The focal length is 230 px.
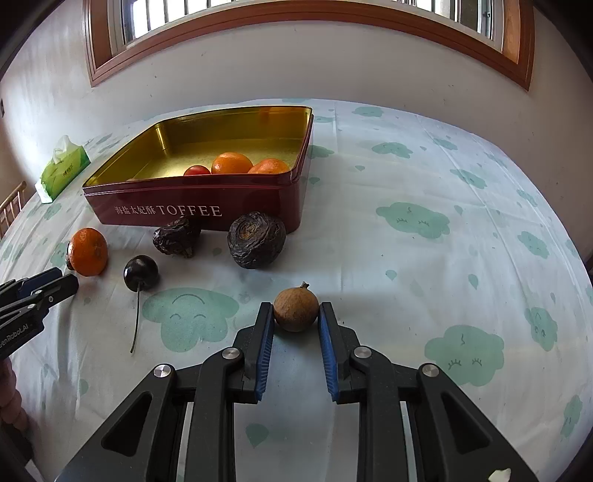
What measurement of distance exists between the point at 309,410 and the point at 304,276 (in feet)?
0.272

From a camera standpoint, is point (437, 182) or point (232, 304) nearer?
point (232, 304)

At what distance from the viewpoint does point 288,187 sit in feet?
0.464

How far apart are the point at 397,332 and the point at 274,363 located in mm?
73

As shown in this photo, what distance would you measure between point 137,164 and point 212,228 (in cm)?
19.9

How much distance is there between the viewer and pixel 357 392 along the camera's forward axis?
6.2cm

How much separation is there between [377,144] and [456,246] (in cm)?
19.0

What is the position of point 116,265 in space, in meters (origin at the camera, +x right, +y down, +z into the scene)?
(-0.156, 0.012, 0.154)

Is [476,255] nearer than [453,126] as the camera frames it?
Yes

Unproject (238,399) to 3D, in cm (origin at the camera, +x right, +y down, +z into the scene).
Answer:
(-1.9, 4.9, 6.3)

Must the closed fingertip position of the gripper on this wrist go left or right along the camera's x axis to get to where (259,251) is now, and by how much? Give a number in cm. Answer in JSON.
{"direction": "left", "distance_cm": 2.2}

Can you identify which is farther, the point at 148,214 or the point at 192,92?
the point at 192,92

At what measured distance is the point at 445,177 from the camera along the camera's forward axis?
0.766 ft

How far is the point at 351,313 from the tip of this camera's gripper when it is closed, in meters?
0.032

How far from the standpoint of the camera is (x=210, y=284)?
0.471ft

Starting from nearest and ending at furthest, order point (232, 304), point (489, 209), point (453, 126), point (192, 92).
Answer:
point (232, 304) < point (489, 209) < point (453, 126) < point (192, 92)

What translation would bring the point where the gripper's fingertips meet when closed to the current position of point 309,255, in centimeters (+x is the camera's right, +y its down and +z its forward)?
(0.8, -3.4, 2.9)

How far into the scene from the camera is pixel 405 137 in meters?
0.306

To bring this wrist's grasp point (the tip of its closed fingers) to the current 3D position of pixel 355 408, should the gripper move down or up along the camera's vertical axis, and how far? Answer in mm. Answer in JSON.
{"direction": "down", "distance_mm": 44}

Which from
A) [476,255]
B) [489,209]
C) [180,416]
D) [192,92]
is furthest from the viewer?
[192,92]

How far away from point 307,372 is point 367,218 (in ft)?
0.420

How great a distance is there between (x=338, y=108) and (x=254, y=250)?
402 mm

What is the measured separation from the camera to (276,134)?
0.909 feet

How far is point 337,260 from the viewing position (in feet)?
0.508

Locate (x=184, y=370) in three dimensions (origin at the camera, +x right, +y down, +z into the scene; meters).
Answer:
(-0.041, 0.044, 0.069)

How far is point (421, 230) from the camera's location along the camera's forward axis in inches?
6.81

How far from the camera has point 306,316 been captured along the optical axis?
0.111m
